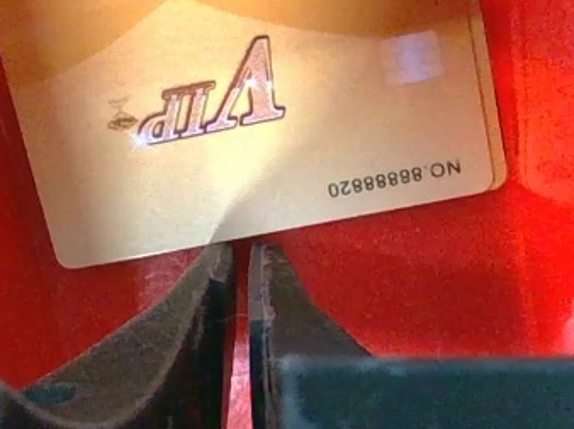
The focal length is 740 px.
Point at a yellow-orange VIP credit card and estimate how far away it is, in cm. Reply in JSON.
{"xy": [250, 82], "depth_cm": 14.4}
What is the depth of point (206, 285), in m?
0.12
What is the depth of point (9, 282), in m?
0.15
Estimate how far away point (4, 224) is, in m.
0.15
